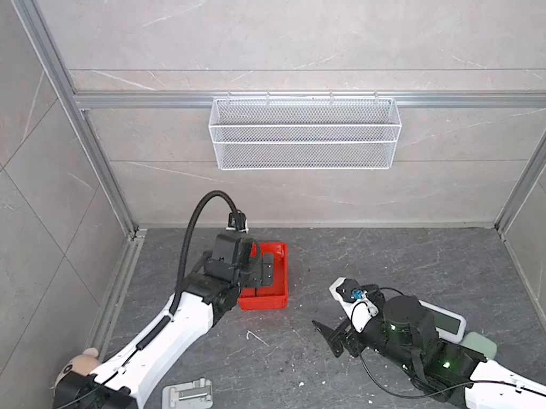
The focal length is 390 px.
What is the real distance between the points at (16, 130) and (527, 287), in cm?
134.0
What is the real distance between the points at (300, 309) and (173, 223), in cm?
52.8
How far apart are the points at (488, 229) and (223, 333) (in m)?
0.89
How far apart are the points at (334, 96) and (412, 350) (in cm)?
63.1
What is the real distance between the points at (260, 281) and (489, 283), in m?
0.69
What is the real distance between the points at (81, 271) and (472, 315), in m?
1.02
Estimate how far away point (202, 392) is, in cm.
87.6
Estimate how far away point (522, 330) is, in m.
1.00
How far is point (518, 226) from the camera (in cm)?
121.7
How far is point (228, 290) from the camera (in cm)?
62.6
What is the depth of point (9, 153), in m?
0.76
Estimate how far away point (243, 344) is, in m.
0.98
